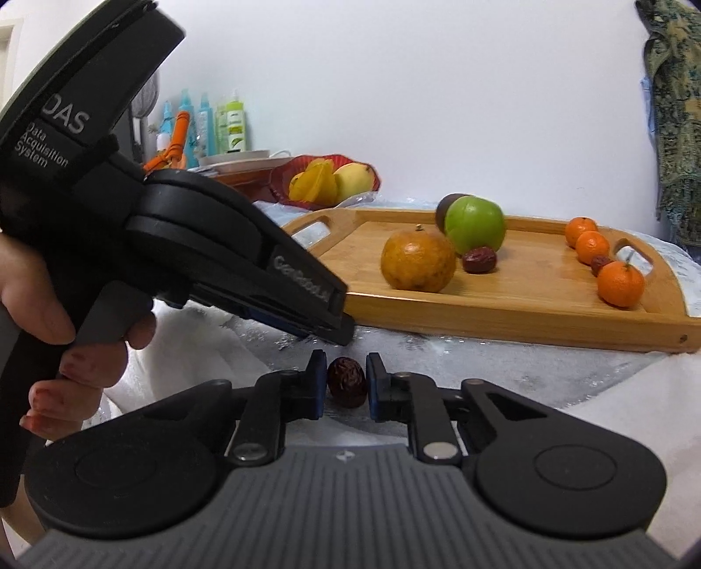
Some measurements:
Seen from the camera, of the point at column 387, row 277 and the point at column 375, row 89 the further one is the point at column 375, row 89.
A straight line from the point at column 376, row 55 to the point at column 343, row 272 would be 26.9in long.
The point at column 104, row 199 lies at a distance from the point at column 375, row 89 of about 31.4in.
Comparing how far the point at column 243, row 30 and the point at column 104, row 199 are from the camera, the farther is the point at column 243, row 30.
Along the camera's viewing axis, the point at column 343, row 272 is 11.0in out.
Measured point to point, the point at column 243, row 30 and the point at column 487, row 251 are 39.6in apart.
